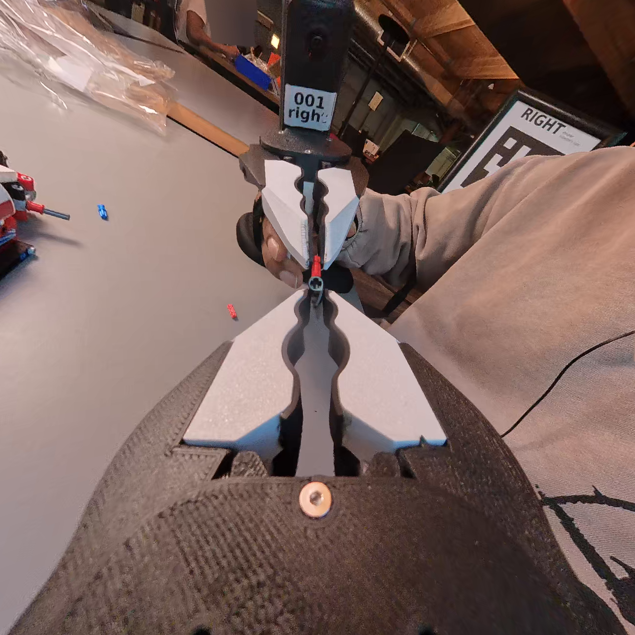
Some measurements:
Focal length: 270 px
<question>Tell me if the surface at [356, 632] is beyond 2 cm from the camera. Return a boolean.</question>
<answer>true</answer>
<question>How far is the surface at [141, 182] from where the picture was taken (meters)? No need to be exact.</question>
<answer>about 0.32 m</answer>
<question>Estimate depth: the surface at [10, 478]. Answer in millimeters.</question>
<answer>about 111 mm</answer>
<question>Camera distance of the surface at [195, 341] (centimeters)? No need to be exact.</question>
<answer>about 21 cm</answer>
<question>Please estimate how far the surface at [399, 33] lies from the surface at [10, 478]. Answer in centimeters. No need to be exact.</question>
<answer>about 455 cm</answer>
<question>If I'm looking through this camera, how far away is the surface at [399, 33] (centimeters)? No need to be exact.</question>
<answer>about 304 cm</answer>
